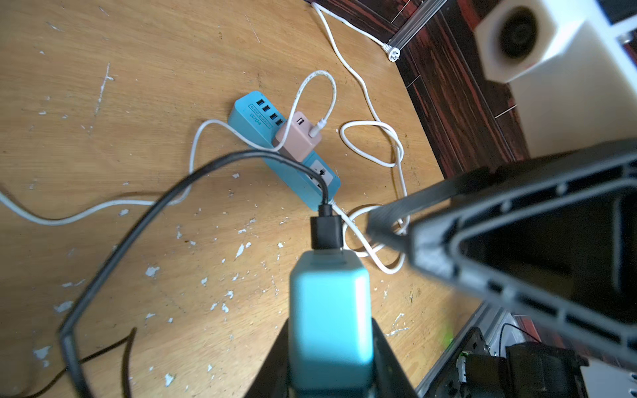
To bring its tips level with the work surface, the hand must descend 0.15 m.
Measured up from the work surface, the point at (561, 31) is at 0.25 m.
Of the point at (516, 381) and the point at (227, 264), the point at (516, 381) is higher.
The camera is 0.24 m above the work surface.
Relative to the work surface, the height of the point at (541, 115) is 0.23 m.
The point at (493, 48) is 0.23 m above the work surface.
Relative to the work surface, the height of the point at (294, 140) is 0.06 m.
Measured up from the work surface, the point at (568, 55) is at 0.25 m.
